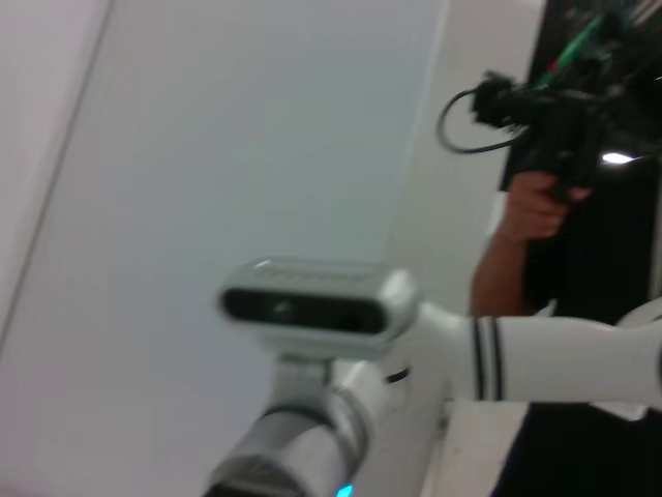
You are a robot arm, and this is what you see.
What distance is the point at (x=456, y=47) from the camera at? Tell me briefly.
About 64.9in.

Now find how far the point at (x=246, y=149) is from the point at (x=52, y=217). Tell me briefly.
Roughly 9.2in in a straight line.

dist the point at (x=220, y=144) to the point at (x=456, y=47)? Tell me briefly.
roughly 43.7in

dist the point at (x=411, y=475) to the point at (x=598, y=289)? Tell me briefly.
I'd say 33.5in.

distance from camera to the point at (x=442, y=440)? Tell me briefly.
Close to 57.3in.

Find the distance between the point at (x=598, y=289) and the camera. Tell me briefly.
I'd estimate 29.5in.

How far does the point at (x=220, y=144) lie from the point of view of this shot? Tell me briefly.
Around 28.6in.

